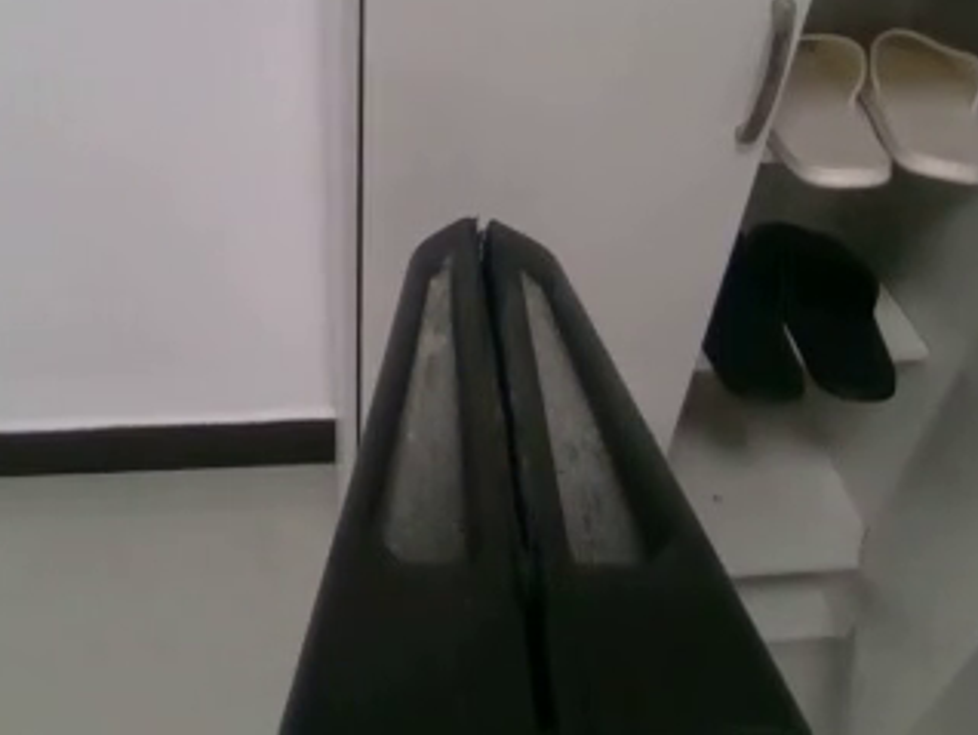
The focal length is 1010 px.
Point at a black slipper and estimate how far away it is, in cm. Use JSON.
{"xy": [828, 287], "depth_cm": 99.5}
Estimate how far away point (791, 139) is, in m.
0.78
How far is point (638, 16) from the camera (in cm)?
61.5
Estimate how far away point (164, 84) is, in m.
0.96
